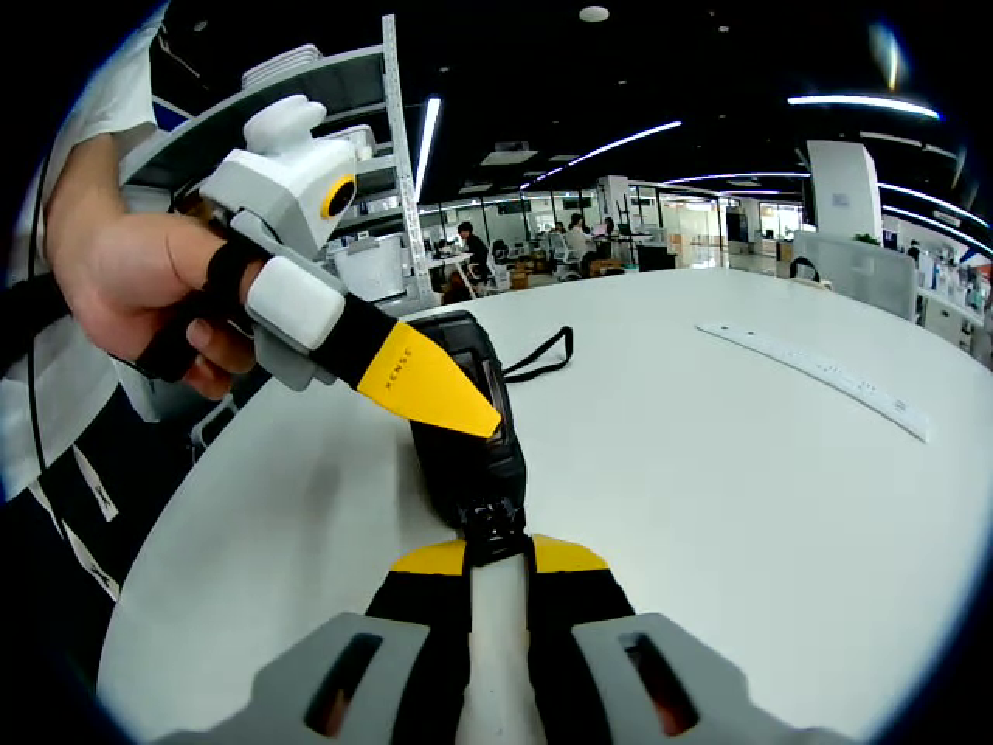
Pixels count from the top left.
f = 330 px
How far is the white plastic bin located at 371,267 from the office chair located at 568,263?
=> About 395.6 centimetres, straight-line.
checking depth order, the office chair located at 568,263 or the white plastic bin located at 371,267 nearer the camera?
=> Looks like the white plastic bin.
